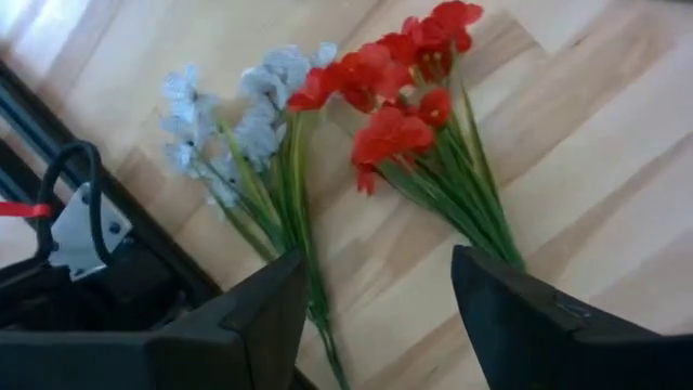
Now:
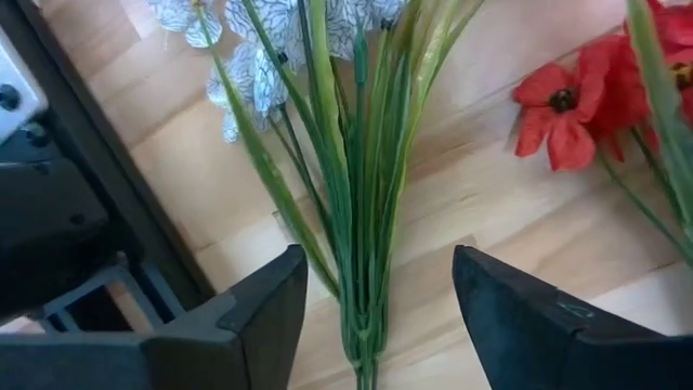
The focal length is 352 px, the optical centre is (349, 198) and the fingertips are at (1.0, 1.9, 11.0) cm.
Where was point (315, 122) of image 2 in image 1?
[258, 207]
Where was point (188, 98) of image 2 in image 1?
[196, 204]
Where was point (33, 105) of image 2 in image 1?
[126, 229]
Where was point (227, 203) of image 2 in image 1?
[234, 257]
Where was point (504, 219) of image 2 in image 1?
[368, 225]
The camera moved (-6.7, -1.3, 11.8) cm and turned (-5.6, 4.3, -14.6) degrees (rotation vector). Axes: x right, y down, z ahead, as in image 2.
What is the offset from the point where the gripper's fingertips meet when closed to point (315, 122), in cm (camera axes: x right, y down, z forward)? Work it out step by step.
Match in image 1: (258, 207)
Lens distortion: small
Without the rotation = (258, 207) rotated by (5.6, -4.3, 14.6) degrees = (234, 145)
Parallax in x = 234 - 315 = -81 px
Pixels from centre = 234 - 349 = -115 px
Depth = (focal length * move right - pixels from centre * move ahead) / parallax = (352 * (-6.7) - (-115) * 11.8) / (-81) = (-2358.4 - (-1357)) / (-81) = -1001.4 / (-81) = 12.4 cm
Right of the camera = (x - centre x) * depth / focal length = (315 - 349) * 12.4 / 352 = -1.2 cm
Down from the camera = (y - centre y) * depth / focal length = (122 - 198) * 12.4 / 352 = -2.7 cm
Offset = (right, down, depth) - fingertips = (-1.2, -2.7, 12.4) - (1.0, 1.9, 11.0) = (-2.2, -4.6, 1.4) cm
Between the fingers? no
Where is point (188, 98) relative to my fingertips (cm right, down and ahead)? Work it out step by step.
Match in image 1: (196, 204)
Lens distortion: small
Without the rotation = (196, 204) rotated by (5.6, -4.3, 14.6) degrees = (170, 125)
Parallax in y = 125 - 98 = 27 px
Pixels from centre = 125 - 198 = -73 px
Depth = (focal length * move down - pixels from centre * move ahead) / parallax = (352 * (-1.3) - (-73) * 11.8) / 27 = (-457.6 - (-861.4)) / 27 = 403.8 / 27 = 15.0 cm
Right of the camera = (x - centre x) * depth / focal length = (188 - 349) * 15.0 / 352 = -6.9 cm
Down from the camera = (y - centre y) * depth / focal length = (98 - 198) * 15.0 / 352 = -4.3 cm
Offset = (right, down, depth) - fingertips = (-6.9, -4.3, 15.0) - (1.0, 1.9, 11.0) = (-7.9, -6.2, 4.0) cm
Between the fingers? no
